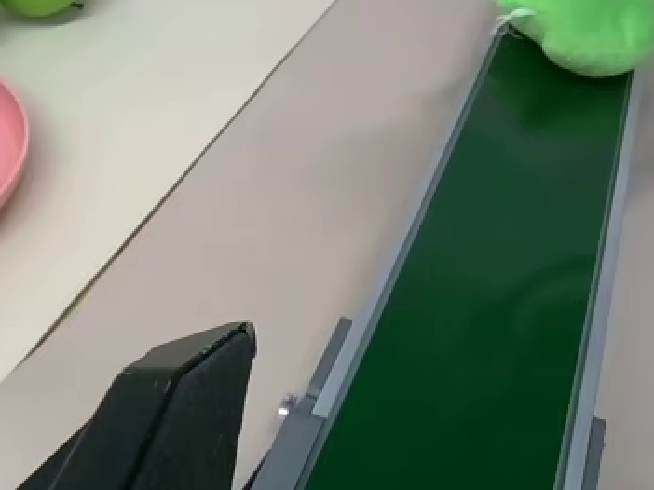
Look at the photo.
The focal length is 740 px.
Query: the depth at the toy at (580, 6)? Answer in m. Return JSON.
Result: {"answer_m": 0.378}
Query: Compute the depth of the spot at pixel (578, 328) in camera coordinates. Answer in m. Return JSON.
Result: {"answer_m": 0.268}
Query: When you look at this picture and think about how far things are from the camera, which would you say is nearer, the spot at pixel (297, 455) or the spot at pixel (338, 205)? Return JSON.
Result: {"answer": "spot at pixel (297, 455)"}
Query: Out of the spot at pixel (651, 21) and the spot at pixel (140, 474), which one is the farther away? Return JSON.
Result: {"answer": "spot at pixel (651, 21)"}
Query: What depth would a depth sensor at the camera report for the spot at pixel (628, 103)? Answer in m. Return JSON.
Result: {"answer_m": 0.377}
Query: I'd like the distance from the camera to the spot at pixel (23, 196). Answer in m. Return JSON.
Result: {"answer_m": 0.409}
